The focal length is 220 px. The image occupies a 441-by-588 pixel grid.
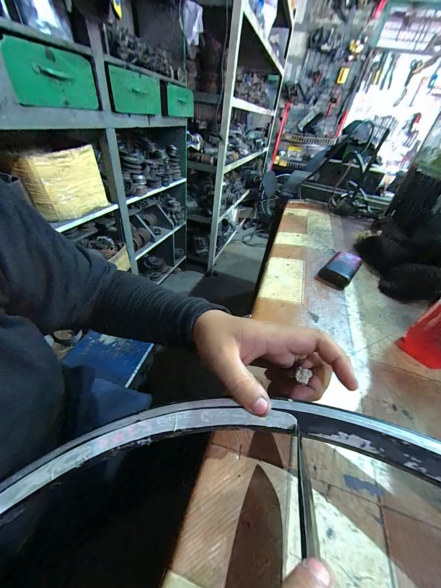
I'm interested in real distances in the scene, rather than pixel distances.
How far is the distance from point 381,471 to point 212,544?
13.1 cm

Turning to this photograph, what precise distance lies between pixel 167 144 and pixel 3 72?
0.870 meters

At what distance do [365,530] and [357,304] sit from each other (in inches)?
10.06

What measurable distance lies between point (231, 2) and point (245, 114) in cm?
140.0

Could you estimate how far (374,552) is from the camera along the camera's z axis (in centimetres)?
13.4

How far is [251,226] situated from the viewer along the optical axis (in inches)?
105.35

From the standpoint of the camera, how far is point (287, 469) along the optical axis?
0.161m

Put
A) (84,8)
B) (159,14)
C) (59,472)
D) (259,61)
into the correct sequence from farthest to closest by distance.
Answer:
1. (259,61)
2. (159,14)
3. (84,8)
4. (59,472)

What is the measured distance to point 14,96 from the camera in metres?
0.498

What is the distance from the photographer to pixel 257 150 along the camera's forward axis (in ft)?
7.099

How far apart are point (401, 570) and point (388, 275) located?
1.186 feet

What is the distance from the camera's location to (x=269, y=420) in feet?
0.535

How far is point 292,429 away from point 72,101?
36.36 inches

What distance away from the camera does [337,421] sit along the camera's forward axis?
0.499 feet

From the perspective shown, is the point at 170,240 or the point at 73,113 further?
the point at 170,240

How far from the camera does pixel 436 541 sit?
0.142 metres

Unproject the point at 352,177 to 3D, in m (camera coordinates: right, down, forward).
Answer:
(0.412, -0.365, 0.696)

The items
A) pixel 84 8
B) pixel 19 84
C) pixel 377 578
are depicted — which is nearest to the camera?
pixel 377 578

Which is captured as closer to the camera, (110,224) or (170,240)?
(110,224)

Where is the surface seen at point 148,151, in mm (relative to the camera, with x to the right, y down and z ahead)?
(-389, -771, 1205)

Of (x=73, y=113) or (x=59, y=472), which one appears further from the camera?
(x=73, y=113)

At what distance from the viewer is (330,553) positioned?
132mm

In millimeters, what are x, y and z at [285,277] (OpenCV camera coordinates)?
(107, -28, 366)
